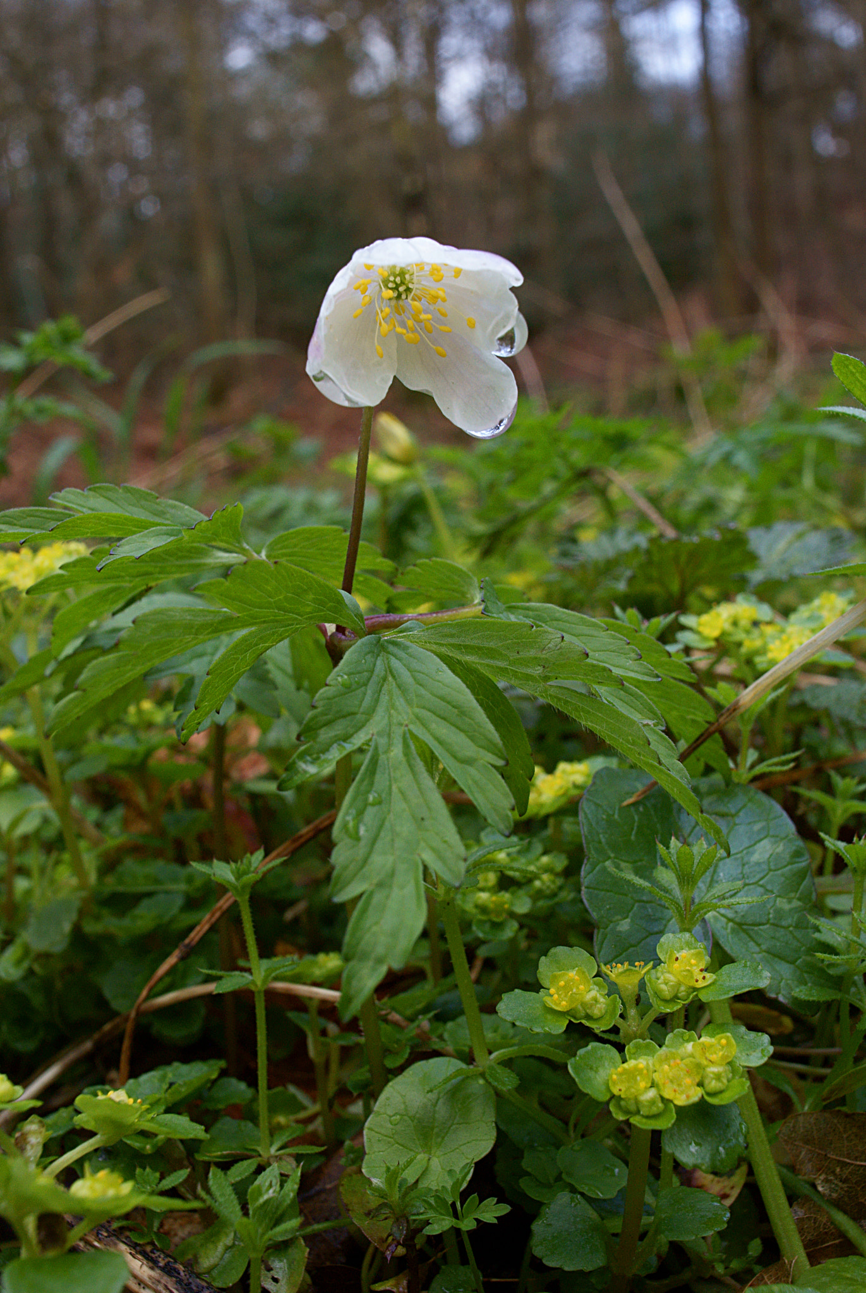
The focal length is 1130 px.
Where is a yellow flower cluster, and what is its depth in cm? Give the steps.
Position in the image: (765, 626)
Opposite edges: (686, 635), (849, 605)
Apparent size = sqrt((849 - 686)^2 + (635 - 605)^2) = 166 px
Physical size ≈ 2.7 cm
Distance from the camera = focal length * physical size / apparent size = 1130 * 2.7 / 166 = 18.4 cm
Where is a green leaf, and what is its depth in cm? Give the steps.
Position in the image: (396, 790)
Opposite edges: (355, 1007), (407, 640)
Apparent size = sqrt((407 - 355)^2 + (1007 - 640)^2) = 371 px
Physical size ≈ 4.2 cm
Distance from the camera = focal length * physical size / apparent size = 1130 * 4.2 / 371 = 12.8 cm
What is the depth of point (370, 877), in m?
0.120
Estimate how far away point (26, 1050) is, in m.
0.179
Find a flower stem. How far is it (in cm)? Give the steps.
Position in the image: (768, 1172)
Opposite edges: (716, 1001), (799, 1283)
Apparent size = sqrt((799 - 716)^2 + (1283 - 1001)^2) = 294 px
Physical size ≈ 3.4 cm
Distance from the camera = focal length * physical size / apparent size = 1130 * 3.4 / 294 = 13.1 cm
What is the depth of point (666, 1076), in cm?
12.1
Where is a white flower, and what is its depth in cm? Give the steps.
Position in the image: (424, 331)
Opposite edges: (320, 310), (519, 349)
Apparent size = sqrt((519 - 320)^2 + (349 - 310)^2) = 203 px
Physical size ≈ 2.8 cm
Distance from the camera = focal length * physical size / apparent size = 1130 * 2.8 / 203 = 15.6 cm
